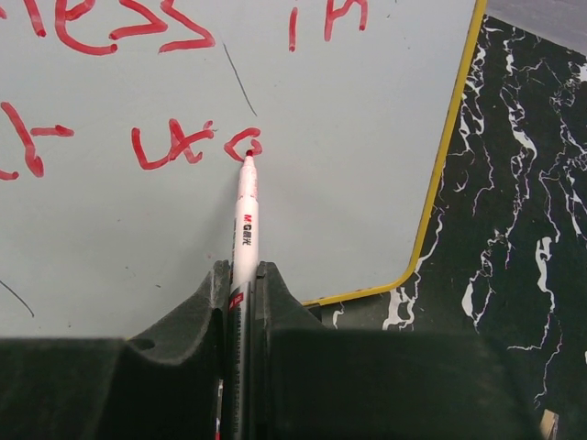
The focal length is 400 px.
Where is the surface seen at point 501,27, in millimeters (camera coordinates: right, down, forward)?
(239, -223, 475)

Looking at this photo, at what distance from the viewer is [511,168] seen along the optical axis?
375 millimetres

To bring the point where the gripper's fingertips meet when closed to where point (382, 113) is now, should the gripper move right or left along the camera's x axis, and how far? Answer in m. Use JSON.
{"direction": "right", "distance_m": 0.059}

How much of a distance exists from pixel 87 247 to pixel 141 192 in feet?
0.12

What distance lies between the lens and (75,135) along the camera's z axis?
15.2 cm

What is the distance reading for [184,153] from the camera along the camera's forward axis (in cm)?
17.0

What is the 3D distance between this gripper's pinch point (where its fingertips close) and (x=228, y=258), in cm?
6.0

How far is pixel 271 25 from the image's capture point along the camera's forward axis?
0.16m

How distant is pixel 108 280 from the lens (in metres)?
0.19

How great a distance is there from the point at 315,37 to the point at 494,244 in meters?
0.25

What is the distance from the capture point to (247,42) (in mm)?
156

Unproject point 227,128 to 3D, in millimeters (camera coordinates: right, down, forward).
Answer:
(-29, -39, 171)

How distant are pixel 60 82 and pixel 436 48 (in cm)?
15.8

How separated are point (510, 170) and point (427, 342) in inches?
15.34

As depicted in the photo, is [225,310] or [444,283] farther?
[444,283]

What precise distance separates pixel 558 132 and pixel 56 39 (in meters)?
0.44

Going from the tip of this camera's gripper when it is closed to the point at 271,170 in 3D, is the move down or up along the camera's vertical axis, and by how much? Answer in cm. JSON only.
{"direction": "up", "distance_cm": 4.3}

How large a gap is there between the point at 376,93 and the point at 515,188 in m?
0.24

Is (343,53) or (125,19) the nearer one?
(125,19)

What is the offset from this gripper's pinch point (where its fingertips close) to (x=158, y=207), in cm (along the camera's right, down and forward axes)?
(-4.5, -2.5, 3.2)

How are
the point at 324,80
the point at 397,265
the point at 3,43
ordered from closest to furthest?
the point at 3,43
the point at 324,80
the point at 397,265

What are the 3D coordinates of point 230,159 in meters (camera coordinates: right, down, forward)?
(-0.029, -0.027, 0.179)

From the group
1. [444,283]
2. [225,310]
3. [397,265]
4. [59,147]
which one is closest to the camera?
[225,310]

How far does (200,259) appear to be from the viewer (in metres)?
0.20

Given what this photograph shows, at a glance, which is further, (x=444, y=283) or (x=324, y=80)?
(x=444, y=283)

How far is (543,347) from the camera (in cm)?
30.0

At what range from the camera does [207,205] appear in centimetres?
18.7
